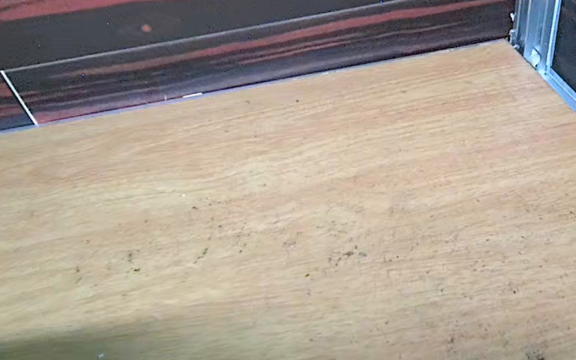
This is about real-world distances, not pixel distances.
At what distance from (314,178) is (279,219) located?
41 millimetres

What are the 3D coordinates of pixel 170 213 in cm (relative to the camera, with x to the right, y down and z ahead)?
(-7.5, 2.0, 33.3)

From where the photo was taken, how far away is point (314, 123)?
37.6 centimetres

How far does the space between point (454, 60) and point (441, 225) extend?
200 mm

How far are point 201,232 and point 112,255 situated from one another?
5.5cm

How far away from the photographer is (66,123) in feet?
1.484

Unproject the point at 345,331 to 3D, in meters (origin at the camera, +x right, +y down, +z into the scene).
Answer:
(0.031, 0.071, 0.236)

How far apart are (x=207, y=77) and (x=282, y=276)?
10.33 inches

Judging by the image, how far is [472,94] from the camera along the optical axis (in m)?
0.360

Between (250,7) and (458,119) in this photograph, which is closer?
(458,119)

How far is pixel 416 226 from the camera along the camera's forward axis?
274 millimetres

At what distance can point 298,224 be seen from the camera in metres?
0.298

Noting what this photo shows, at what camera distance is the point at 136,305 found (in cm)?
28.1

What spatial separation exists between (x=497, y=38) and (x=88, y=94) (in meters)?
0.417

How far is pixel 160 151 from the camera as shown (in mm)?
391

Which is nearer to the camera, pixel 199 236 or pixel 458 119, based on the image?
pixel 199 236

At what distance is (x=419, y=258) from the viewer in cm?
25.7

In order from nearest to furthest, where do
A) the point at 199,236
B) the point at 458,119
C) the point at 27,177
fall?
the point at 199,236 → the point at 458,119 → the point at 27,177

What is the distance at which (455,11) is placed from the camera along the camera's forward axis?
17.33 inches

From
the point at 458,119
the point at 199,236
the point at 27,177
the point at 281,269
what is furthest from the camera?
the point at 27,177

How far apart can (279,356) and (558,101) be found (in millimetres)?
273

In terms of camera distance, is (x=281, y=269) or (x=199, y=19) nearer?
(x=281, y=269)

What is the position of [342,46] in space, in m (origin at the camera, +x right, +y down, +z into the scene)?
(0.059, -0.128, 0.458)
